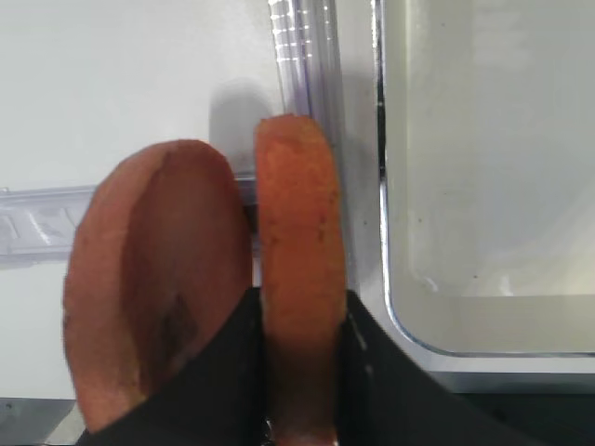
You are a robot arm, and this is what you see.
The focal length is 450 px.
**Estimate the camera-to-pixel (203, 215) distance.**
About 5.2 in.

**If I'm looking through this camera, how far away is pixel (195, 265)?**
Roughly 5.0 in.

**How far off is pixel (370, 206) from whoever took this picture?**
That's 7.0 in.

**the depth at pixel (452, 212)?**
Depth: 6.9 in.

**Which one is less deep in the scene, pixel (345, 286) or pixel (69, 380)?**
Pixel (345, 286) is nearer.

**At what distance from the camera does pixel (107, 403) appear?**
Depth: 3.8 in.

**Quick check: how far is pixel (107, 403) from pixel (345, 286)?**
roughly 2.2 in

